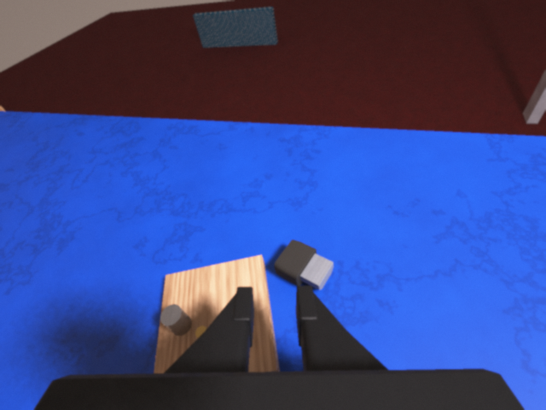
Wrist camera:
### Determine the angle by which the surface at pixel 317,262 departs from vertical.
approx. 90 deg

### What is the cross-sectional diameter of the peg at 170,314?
approx. 0.5 in

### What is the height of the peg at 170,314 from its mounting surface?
approx. 0.7 in

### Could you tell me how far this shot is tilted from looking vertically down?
approx. 43 deg

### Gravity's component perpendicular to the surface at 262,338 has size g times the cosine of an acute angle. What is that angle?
approx. 0 deg

